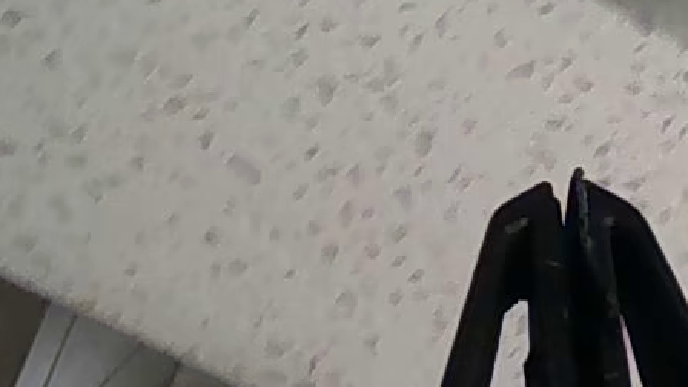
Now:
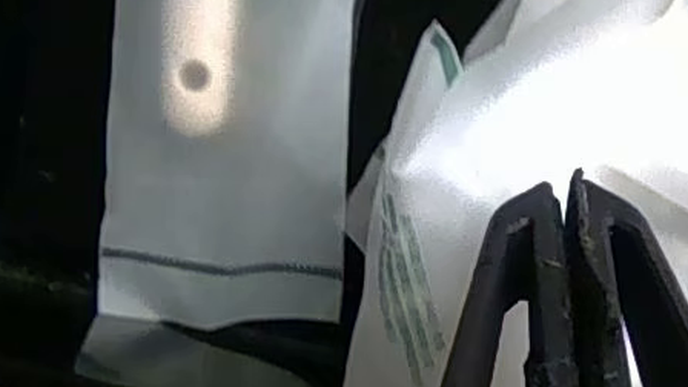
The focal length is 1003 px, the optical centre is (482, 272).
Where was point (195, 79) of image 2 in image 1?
out of view
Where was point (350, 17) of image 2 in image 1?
out of view
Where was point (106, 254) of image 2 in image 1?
out of view
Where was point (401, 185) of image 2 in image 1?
out of view
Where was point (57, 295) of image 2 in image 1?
out of view
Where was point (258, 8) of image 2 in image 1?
out of view
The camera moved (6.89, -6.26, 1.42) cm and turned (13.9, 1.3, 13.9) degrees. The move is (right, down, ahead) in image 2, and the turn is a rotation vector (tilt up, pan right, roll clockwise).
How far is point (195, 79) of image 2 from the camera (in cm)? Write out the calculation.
Same point in image 1: out of view, so can't triangulate
Estimated depth ≈ 15.5 cm
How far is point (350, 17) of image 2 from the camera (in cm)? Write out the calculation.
Same point in image 1: out of view, so can't triangulate
Estimated depth ≈ 15.8 cm
